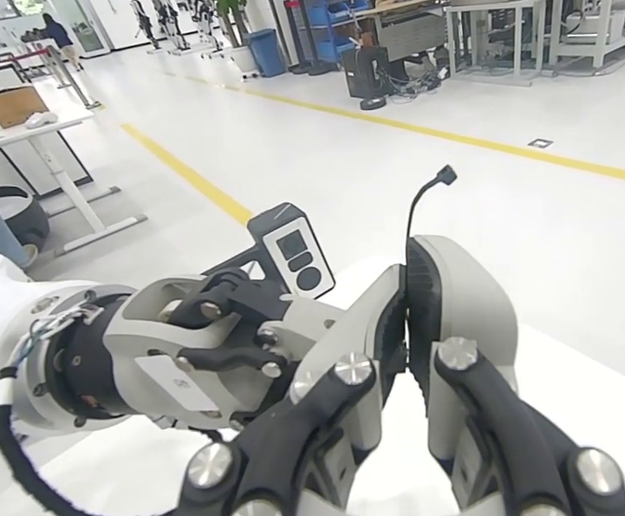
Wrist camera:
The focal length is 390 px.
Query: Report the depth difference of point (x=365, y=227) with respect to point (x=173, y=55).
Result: About -4.66m.
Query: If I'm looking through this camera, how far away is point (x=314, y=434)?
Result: Around 0.08m.
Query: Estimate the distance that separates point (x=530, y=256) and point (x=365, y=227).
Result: Roughly 0.83m.
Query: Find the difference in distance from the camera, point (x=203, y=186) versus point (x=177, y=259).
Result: Just about 0.75m.
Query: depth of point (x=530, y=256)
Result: Estimated at 1.45m.
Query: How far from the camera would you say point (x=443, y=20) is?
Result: It's roughly 3.65m from the lens.
